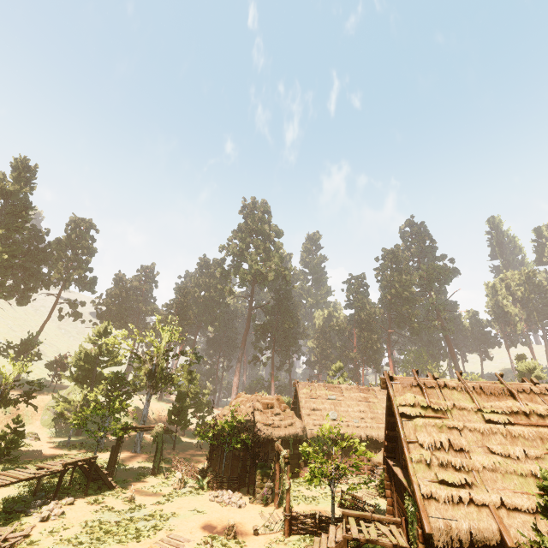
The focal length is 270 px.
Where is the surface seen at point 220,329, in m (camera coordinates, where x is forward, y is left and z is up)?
(73.12, 14.28, -14.74)

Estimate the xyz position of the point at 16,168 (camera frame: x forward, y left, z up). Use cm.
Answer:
(4294, 4032, 1657)

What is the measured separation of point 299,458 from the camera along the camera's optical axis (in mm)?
24562

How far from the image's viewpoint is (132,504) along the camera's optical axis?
16641mm

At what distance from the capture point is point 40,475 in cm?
1448

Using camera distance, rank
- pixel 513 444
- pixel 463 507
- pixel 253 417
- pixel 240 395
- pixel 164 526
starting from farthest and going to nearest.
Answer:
pixel 240 395, pixel 253 417, pixel 164 526, pixel 513 444, pixel 463 507

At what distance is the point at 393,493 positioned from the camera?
45.5 ft

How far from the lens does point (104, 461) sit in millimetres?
23938

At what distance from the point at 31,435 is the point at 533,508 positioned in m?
39.9

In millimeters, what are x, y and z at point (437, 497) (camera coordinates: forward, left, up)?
(8898, -5297, -7244)

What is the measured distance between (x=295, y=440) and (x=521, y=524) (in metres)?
19.3

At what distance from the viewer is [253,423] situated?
69.7 ft

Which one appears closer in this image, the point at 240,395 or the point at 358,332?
the point at 240,395

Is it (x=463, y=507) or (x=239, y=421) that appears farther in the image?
(x=239, y=421)

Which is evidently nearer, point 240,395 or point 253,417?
point 253,417

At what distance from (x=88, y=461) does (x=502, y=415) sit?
2242 cm

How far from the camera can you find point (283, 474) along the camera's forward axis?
1551cm

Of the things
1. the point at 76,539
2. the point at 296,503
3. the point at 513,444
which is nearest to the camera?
the point at 513,444

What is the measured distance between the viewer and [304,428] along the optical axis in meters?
25.4

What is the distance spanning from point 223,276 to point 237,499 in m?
51.3

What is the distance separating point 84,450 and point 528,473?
35.1 m

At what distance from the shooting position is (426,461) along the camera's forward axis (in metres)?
10.0

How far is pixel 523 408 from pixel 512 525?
499 cm
